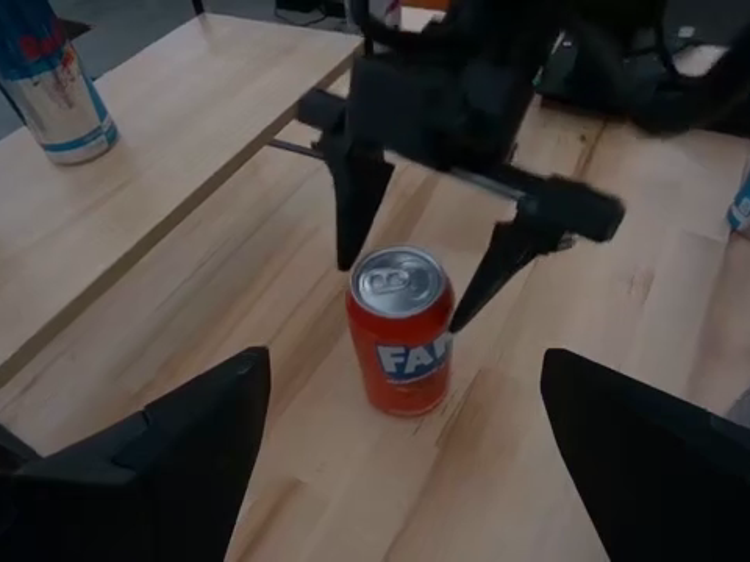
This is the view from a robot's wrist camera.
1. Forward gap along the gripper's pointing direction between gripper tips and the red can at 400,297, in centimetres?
16.7 centimeters.
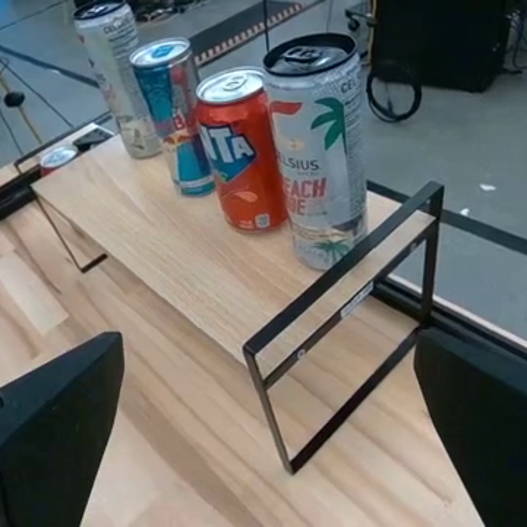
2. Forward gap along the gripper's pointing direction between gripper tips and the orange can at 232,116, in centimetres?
25.1 centimeters.
